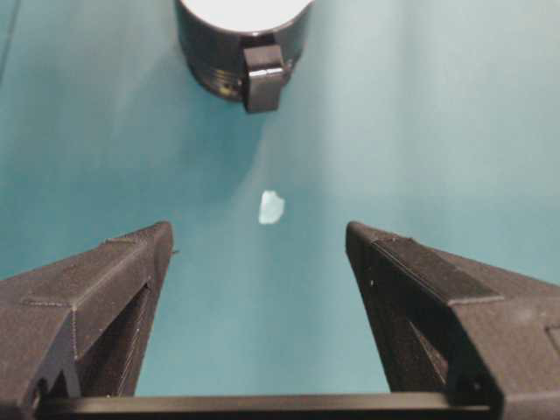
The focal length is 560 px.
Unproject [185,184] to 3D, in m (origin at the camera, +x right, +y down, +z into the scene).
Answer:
(-0.044, -0.012, 0.292)

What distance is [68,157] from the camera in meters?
0.293

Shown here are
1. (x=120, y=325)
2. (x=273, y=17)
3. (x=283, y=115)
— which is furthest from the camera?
(x=283, y=115)

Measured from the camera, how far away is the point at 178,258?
27.8 cm

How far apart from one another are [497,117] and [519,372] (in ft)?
0.869

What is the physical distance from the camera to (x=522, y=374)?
83 mm

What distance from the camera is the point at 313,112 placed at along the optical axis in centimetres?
31.3

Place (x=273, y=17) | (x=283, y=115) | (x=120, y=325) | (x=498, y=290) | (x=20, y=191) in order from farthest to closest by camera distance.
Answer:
(x=283, y=115) → (x=20, y=191) → (x=273, y=17) → (x=120, y=325) → (x=498, y=290)

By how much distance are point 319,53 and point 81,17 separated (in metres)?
0.141

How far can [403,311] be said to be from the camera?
0.125 m

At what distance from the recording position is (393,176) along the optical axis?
11.90 inches

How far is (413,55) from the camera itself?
1.085 ft

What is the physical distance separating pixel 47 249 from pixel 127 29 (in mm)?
136

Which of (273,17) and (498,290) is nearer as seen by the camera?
(498,290)

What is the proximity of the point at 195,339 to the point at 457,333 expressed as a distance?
0.611 ft

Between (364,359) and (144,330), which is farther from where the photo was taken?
(364,359)

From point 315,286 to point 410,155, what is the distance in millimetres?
93

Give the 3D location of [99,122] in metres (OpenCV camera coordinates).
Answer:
(-0.092, -0.045, 0.301)

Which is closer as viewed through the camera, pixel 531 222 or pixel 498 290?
pixel 498 290

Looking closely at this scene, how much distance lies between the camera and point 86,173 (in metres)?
0.290

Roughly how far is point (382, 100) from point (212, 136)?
10.0cm

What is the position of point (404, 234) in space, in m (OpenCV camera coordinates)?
(0.071, 0.014, 0.291)

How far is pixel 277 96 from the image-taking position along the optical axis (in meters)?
0.265
